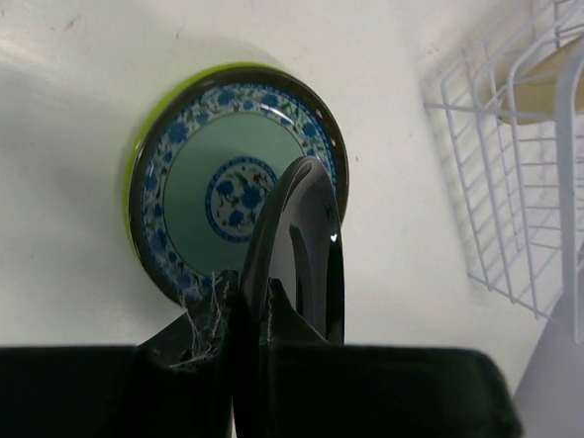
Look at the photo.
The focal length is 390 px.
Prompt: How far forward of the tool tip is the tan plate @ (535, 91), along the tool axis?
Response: 21.6 centimetres

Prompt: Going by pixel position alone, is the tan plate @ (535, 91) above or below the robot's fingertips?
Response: Above

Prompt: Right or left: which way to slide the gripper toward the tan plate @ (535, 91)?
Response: Right

